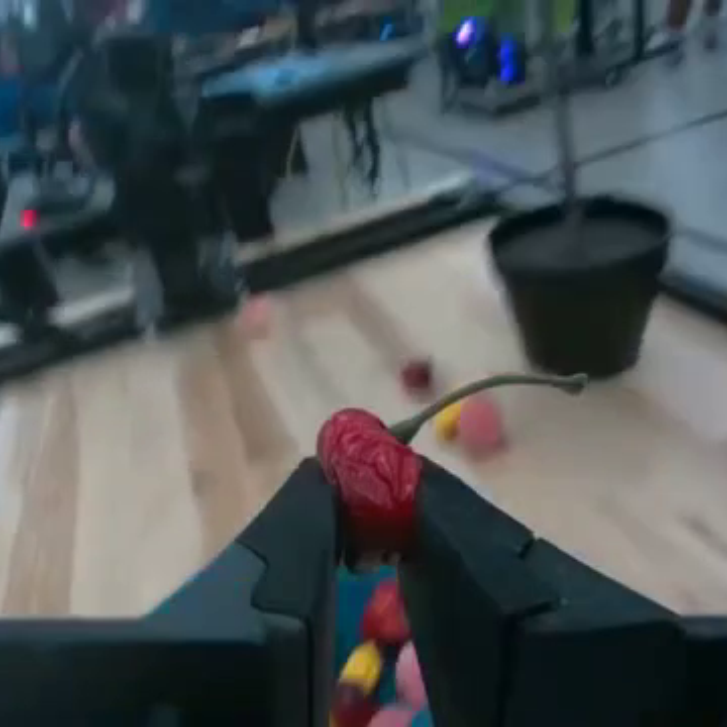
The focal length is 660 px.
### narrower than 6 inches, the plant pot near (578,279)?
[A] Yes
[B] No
A

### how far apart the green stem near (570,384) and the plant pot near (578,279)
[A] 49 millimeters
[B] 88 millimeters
B

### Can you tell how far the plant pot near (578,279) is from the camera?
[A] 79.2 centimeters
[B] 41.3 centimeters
B

